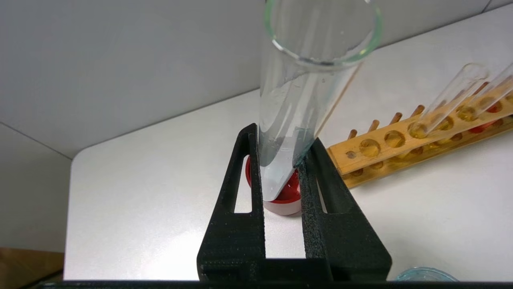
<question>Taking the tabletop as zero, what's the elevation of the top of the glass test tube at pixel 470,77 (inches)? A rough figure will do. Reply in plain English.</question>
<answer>Its top is 7 in up.</answer>
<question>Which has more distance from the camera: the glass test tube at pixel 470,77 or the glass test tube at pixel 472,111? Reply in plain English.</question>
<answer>It would be the glass test tube at pixel 472,111.</answer>
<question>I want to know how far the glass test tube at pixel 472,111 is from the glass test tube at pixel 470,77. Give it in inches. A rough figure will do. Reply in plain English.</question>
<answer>About 4 in apart.</answer>
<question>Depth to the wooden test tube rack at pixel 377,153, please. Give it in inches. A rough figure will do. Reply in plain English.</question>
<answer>It's about 11 in away.</answer>
